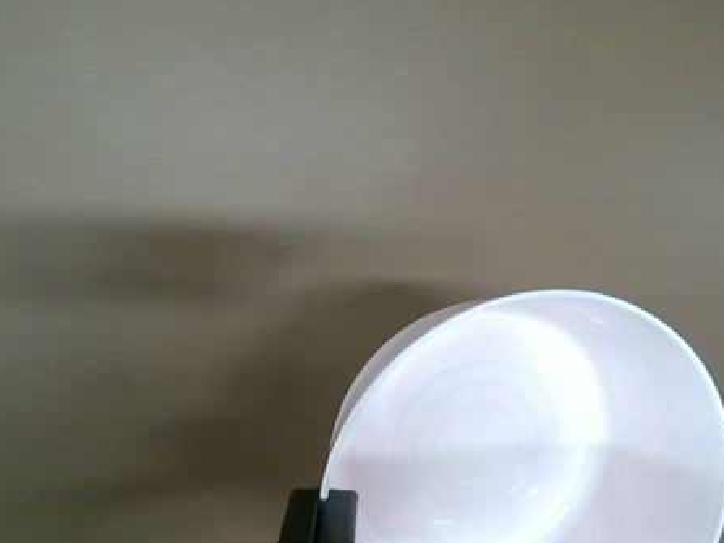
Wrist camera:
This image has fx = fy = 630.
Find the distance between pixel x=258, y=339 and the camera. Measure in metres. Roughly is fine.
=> 0.26 m.
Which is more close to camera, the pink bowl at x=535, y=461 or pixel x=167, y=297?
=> The pink bowl at x=535, y=461.
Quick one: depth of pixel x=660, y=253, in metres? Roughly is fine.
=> 0.29 m.
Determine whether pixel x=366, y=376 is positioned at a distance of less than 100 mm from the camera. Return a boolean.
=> False
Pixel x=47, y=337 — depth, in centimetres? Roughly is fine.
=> 24 cm.
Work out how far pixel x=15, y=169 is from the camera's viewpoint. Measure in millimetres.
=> 231 mm.
